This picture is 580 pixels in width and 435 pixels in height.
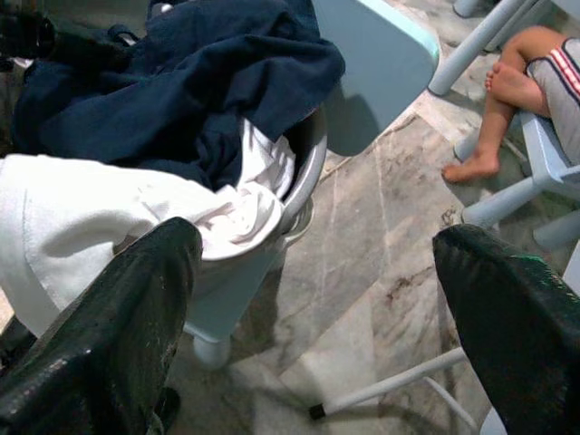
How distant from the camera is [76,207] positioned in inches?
9.38

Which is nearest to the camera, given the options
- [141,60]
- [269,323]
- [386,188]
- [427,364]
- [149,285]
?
[149,285]

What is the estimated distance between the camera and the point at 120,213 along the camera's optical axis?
25.2 centimetres

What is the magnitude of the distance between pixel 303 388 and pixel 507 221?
84.9 cm

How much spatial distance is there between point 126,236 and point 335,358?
0.738 m

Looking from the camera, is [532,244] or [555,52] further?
[532,244]

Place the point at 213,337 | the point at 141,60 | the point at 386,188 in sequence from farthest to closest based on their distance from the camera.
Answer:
the point at 386,188
the point at 213,337
the point at 141,60

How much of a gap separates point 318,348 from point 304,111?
69.0 cm

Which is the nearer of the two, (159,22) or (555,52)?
(159,22)

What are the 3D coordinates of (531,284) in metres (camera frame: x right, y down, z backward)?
(0.044, 0.013, -0.066)

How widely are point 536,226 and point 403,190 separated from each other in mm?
484

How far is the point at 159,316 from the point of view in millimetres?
75

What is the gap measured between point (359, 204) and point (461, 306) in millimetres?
998

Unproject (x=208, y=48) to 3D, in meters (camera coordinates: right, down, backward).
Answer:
(-0.068, -0.138, -0.303)

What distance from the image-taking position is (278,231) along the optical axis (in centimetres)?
31.9

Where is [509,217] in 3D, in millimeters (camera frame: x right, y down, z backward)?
(724, 13, -1192)

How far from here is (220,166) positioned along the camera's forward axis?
33.2 centimetres

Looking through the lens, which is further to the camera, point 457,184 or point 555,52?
point 457,184

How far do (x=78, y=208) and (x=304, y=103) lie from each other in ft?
0.670

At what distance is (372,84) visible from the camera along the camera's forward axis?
429 millimetres

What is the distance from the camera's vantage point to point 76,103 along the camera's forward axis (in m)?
0.304

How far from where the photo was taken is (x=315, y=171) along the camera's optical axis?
35.8cm

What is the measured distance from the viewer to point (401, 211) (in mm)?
1098
